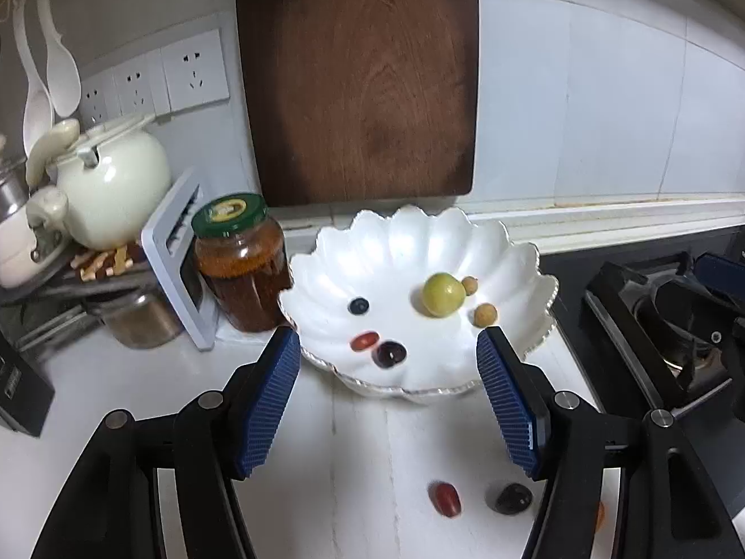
- To get to the red fruit near x=443, y=495, which way along the depth axis does the white bowl near x=380, y=260 move, closer to the camera or farther from it?
= closer
- The yellow-green ball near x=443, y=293 wider than 2.1 cm? Answer yes or no.
= yes
- If you start at the yellow-green ball and move toward the red fruit near x=443, y=495 in the picture, do you go down or up?
= down
- To bring the white bowl near x=380, y=260 over to the red fruit near x=443, y=495, does the robot need to move it down or up in the image?
= down
